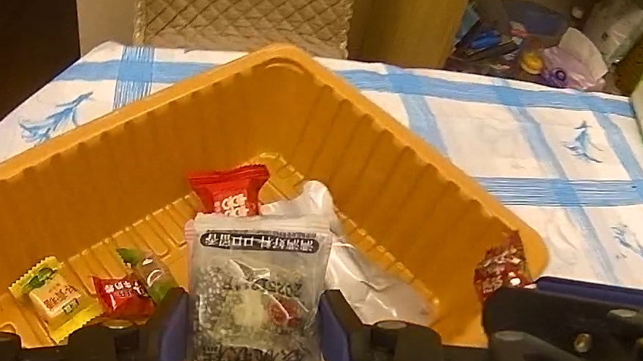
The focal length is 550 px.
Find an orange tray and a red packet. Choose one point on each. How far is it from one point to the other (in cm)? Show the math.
Orange tray: pixel (95, 173), depth ~ 28.3 cm
Red packet: pixel (230, 192), depth ~ 30.4 cm
Gap in the image plane ~ 7.2 cm
Depth gap = 30.4 - 28.3 = 2.1 cm
Straight-line distance = sqrt(gap in the image plane**2 + depth gap**2) = sqrt(7.2**2 + 2.1**2) = 7.5 cm
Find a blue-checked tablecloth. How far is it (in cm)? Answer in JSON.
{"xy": [525, 144], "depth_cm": 42.4}
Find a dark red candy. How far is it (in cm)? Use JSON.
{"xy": [498, 265], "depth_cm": 16.1}
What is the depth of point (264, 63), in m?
0.338
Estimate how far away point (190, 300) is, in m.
0.149
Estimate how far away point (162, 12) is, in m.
1.026
